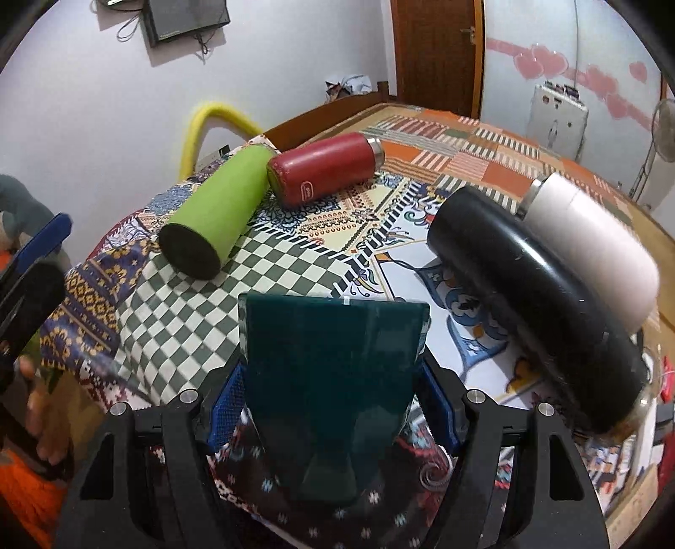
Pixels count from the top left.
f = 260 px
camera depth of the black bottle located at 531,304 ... 12 centimeters
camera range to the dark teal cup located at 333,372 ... 8 centimeters
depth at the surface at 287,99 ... 137 centimeters
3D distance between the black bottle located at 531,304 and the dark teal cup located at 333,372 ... 12 centimeters
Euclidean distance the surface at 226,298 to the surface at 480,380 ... 20 centimeters
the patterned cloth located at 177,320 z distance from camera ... 20 centimeters
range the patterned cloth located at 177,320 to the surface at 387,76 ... 302 centimeters
